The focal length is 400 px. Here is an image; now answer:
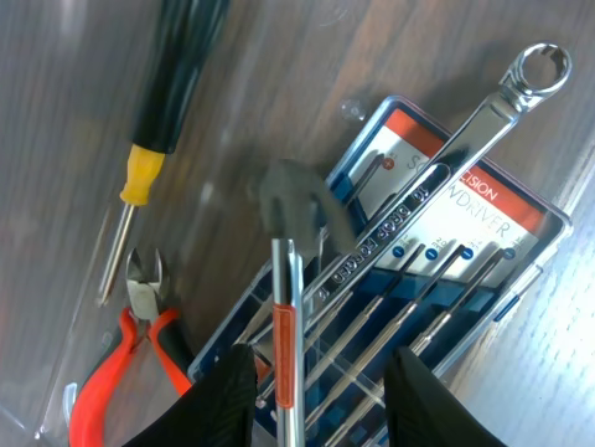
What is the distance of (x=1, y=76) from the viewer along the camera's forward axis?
19.5 cm

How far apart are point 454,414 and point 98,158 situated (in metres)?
0.17

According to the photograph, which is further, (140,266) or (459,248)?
(140,266)

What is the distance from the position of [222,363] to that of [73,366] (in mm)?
150

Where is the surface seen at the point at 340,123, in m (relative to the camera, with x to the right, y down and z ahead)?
(0.016, -0.037, 0.150)

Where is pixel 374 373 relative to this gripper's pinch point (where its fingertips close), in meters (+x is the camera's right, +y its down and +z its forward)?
(0.022, 0.019, 0.044)

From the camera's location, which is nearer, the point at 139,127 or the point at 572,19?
the point at 572,19

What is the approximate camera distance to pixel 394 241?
13.2 centimetres

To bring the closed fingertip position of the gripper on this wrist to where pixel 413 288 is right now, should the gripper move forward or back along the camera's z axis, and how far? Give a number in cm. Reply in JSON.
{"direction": "forward", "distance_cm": 3.9}

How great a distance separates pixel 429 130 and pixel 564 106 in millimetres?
46

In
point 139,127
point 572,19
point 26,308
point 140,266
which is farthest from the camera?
point 26,308

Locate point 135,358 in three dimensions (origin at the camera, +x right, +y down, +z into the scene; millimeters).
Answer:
(-73, 61, 187)

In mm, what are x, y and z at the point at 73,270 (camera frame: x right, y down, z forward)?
(-102, 21, 189)

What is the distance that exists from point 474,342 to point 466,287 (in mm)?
28

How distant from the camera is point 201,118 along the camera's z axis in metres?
0.17

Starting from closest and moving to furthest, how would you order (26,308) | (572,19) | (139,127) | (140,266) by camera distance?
(572,19), (139,127), (140,266), (26,308)

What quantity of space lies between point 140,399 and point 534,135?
196 mm

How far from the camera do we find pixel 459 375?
147 mm

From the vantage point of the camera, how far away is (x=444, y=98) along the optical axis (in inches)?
5.44

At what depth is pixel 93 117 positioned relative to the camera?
17.9cm

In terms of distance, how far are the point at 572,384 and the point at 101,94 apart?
217 mm

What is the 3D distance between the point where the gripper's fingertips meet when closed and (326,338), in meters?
0.04

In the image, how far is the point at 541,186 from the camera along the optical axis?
13.2 cm

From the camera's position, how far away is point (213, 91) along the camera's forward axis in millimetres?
162

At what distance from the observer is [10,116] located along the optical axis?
195mm

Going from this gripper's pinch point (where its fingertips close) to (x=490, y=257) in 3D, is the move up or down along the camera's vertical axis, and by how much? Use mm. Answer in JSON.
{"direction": "up", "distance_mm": 23}

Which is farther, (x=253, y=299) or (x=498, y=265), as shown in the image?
(x=253, y=299)
